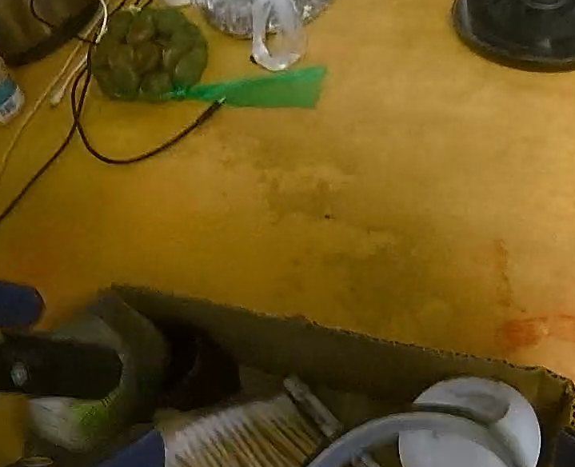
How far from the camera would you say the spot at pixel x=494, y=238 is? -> around 13.2in
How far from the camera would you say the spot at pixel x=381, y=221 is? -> around 14.5in
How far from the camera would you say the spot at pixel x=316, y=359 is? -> around 11.0in
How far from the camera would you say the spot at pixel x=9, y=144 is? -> around 23.0in
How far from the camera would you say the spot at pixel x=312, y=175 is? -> around 16.2in
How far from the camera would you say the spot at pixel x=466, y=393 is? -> around 8.6in
